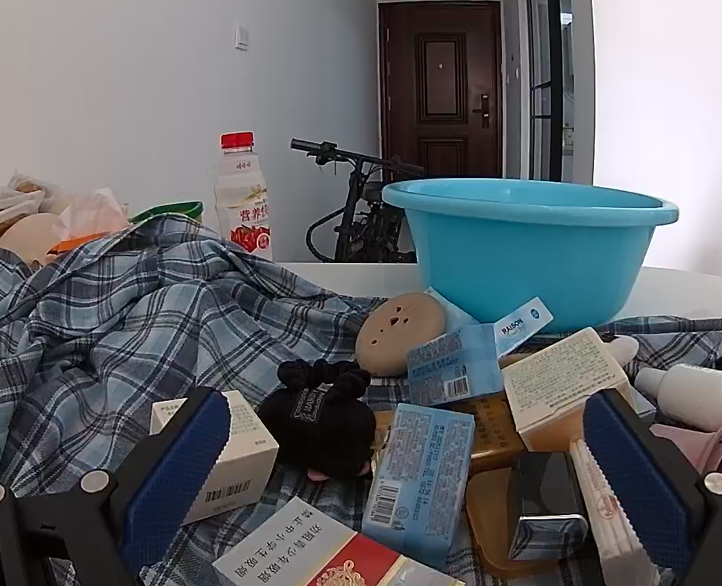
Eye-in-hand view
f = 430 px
Say the depth of the red cap at (238, 140).
The camera is 468 millimeters from the red cap at (238, 140).

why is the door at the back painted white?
It isn't white, the door at the back is dark reddish brown.

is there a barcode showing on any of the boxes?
Yes, barcodes are visible on some of the boxes.

If I'm looking through this camera, how far away is the blue plastic basin at (530, 248)?
Around 304 millimeters.

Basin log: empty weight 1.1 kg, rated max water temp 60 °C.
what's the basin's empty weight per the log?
The log gives the basin's empty weight as 1.1 kg.

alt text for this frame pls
A two-fingered gripper faces a clutter of small boxes and other items on a plaid cloth, with a basin and a bike behind.

